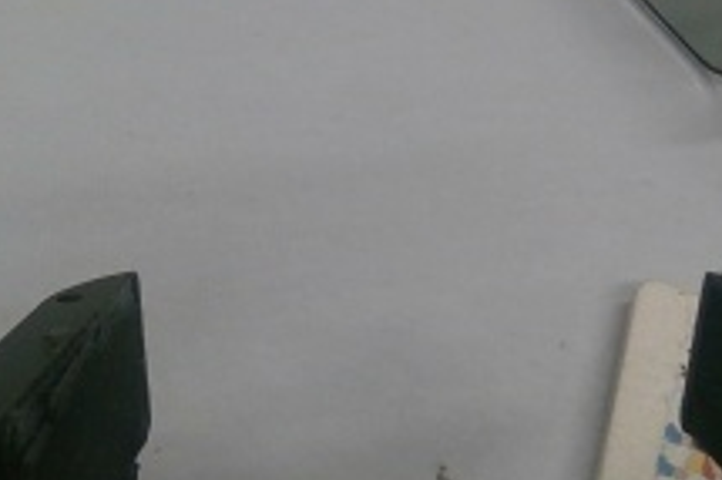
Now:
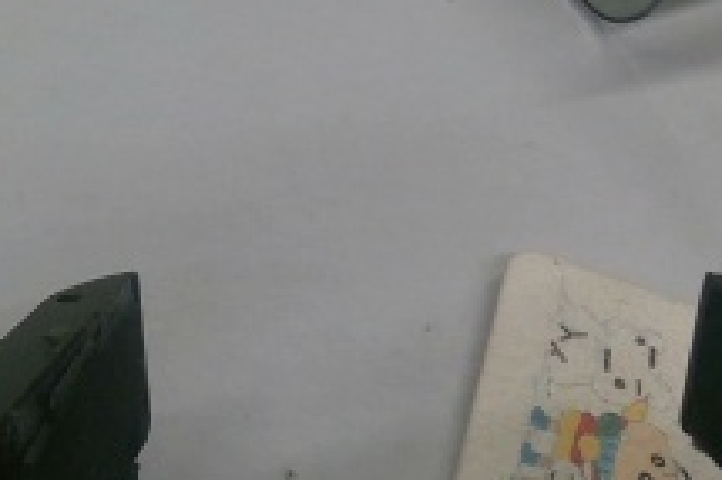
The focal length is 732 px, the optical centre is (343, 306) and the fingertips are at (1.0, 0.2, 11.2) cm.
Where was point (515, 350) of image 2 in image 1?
[649, 370]
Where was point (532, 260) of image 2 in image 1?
[660, 289]
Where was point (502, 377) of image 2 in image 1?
[637, 394]
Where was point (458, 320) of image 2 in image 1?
[590, 340]
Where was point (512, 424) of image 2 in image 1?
[648, 437]
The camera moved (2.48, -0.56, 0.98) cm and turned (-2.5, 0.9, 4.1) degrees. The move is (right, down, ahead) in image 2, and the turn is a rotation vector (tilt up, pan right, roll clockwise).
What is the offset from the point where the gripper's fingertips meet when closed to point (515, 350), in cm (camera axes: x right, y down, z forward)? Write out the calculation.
In image 1: (649, 370)
Lens distortion: small
With the camera's turn undone = (649, 370) rotated by (2.5, -0.9, -4.1) degrees = (638, 316)
Shift in x = 638 − 515 = 123 px
Pixels from centre = 638 − 343 = 295 px
Depth = (focal length × move right − pixels from centre × move ahead) ÷ shift = (732 × 2.48 − 295 × 0.98) ÷ 123 = (1815.36 − 289.1) ÷ 123 = 1526.26 ÷ 123 = 12.4 cm
Right of the camera = (x − centre x) × depth ÷ focal length = (515 − 343) × 12.4 ÷ 732 = 2.9 cm
Down from the camera = (y − centre y) × depth ÷ focal length = (350 − 306) × 12.4 ÷ 732 = 0.7 cm
Offset = (right, down, depth) − fingertips = (2.9, 0.7, 12.4) − (1.0, 0.2, 11.2) = (1.9, 0.5, 1.2) cm
Would closing now pinch that exact spot? maybe
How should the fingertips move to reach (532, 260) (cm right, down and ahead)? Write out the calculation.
In image 1: (660, 289)
Lens distortion: small
With the camera's turn undone = (660, 289) rotated by (2.5, -0.9, -4.1) degrees = (644, 235)
Shift in x = 644 − 532 = 112 px
Pixels from centre = 644 − 343 = 301 px
Depth = (focal length × move right − pixels from centre × move ahead) ÷ shift = (732 × 2.48 − 301 × 0.98) ÷ 112 = (1815.36 − 294.98) ÷ 112 = 1520.38 ÷ 112 = 13.6 cm
Right of the camera = (x − centre x) × depth ÷ focal length = (532 − 343) × 13.6 ÷ 732 = 3.5 cm
Down from the camera = (y − centre y) × depth ÷ focal length = (260 − 306) × 13.6 ÷ 732 = -0.9 cm
Offset = (right, down, depth) − fingertips = (3.5, -0.9, 13.6) − (1.0, 0.2, 11.2) = (2.5, -1.1, 2.4) cm
Would closing now pinch that exact spot? no
